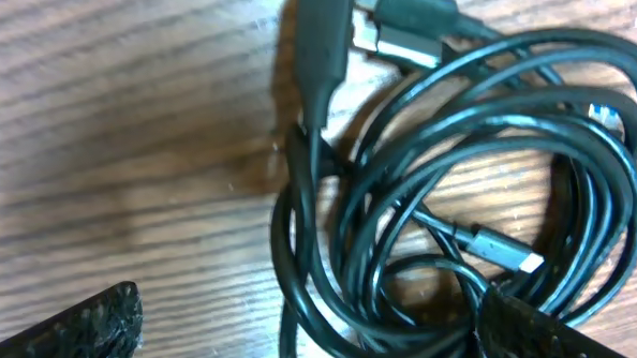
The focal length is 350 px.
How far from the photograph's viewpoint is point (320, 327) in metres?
0.081

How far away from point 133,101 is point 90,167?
25 mm

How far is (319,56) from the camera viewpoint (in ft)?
0.294

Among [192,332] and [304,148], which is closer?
[304,148]

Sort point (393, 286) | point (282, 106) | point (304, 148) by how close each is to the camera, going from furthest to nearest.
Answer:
point (393, 286)
point (282, 106)
point (304, 148)

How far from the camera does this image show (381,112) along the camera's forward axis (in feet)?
0.360

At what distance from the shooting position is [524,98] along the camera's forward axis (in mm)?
100

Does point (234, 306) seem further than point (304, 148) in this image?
Yes

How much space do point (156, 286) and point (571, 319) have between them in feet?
0.493

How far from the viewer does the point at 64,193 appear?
0.347ft

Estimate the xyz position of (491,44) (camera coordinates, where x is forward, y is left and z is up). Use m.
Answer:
(0.106, -0.053, 0.041)

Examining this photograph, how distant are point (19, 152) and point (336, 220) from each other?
0.314 ft

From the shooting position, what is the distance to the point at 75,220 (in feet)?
0.355

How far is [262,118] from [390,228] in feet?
0.172

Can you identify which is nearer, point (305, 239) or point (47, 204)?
point (305, 239)

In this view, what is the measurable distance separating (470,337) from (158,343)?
110mm

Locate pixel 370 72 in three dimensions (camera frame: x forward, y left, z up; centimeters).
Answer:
(11.3, -1.7, 3.4)

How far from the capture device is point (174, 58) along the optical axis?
0.336 ft

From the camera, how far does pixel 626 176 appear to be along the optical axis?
0.116 metres

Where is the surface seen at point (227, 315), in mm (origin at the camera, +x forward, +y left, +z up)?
(125, 33, -50)

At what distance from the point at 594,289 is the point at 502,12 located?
0.126 meters

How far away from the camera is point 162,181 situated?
110mm

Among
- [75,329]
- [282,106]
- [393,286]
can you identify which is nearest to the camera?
[75,329]
